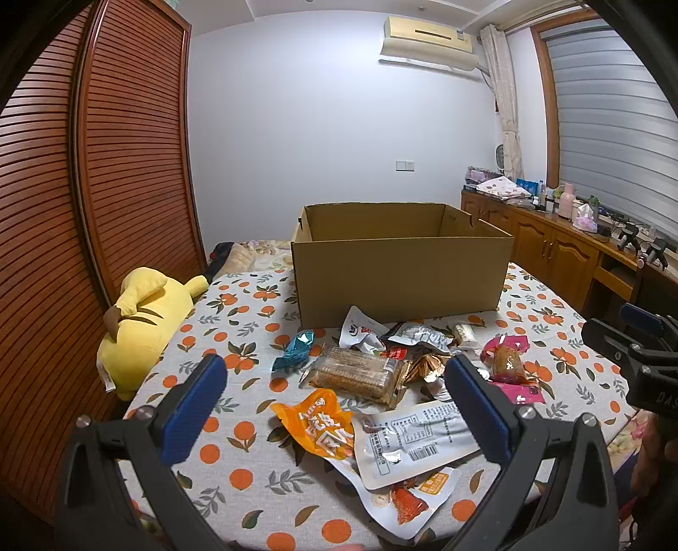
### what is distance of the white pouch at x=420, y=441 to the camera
167 mm

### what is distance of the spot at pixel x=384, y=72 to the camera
1657 mm

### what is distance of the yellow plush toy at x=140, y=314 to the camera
472 mm

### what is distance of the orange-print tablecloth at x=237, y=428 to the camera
204 mm

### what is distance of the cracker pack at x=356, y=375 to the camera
243 mm

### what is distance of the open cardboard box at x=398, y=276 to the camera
317 mm

